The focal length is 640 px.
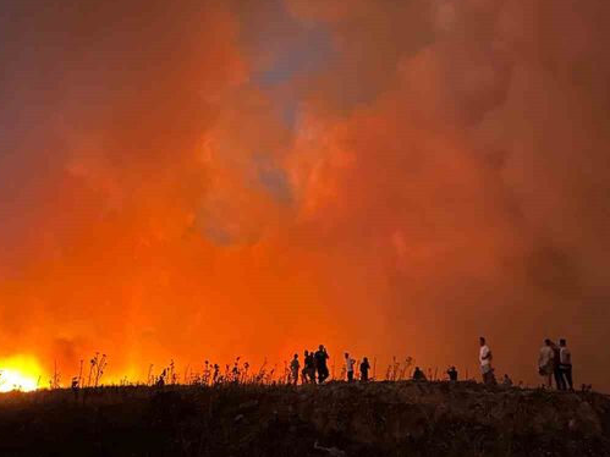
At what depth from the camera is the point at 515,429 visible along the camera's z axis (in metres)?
18.1

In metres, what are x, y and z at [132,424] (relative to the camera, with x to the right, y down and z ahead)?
(-4.56, 5.19, 17.23)

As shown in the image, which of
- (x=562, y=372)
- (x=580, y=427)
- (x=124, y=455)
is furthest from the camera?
(x=562, y=372)

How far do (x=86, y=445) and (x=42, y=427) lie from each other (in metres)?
1.46

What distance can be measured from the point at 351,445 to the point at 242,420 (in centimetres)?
306

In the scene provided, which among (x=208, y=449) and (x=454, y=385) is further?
(x=454, y=385)

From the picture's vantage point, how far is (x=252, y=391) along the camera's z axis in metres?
20.4

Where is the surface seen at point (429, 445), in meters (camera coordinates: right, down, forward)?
(3.27, 5.70, 17.24)

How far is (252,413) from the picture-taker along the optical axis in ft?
60.9

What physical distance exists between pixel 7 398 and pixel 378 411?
36.2ft

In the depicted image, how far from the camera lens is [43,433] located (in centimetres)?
1624

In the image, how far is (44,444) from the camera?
15.8 meters

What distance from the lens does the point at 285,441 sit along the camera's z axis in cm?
1693

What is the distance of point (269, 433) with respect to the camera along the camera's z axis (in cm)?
1727

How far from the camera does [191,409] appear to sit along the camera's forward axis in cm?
1838

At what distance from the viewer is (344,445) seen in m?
17.2

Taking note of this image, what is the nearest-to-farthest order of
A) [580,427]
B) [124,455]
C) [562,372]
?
1. [124,455]
2. [580,427]
3. [562,372]

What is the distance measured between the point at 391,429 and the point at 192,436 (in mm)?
5366

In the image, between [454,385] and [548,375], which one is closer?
[454,385]

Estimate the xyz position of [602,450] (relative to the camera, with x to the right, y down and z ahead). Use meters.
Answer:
(7.88, 5.90, 17.50)

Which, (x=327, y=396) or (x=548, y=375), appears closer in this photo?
(x=327, y=396)

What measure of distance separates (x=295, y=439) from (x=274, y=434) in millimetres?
564

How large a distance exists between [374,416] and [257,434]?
343 cm
